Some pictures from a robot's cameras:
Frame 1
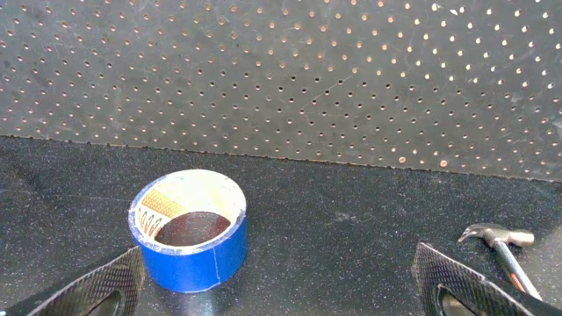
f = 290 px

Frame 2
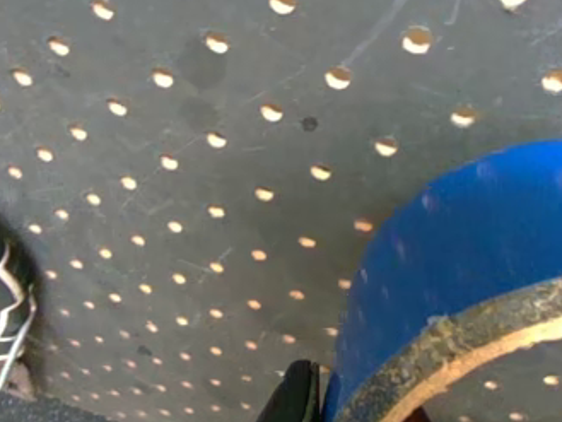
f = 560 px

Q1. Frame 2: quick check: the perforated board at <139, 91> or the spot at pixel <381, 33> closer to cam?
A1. spot at pixel <381, 33>

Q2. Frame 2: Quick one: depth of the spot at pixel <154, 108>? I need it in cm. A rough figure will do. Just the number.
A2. 14

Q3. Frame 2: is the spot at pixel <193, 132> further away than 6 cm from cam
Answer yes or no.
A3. Yes

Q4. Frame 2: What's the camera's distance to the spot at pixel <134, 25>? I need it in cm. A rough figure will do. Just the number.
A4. 12

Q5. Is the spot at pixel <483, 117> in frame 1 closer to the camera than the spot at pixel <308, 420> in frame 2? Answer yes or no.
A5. No

